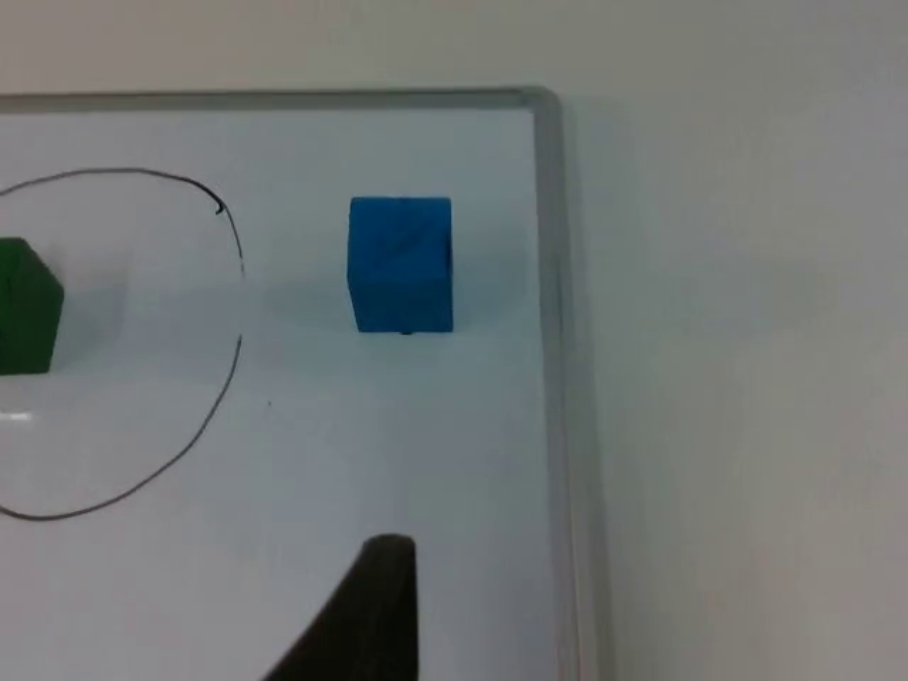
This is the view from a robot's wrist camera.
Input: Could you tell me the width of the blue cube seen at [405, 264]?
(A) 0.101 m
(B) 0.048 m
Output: (B) 0.048 m
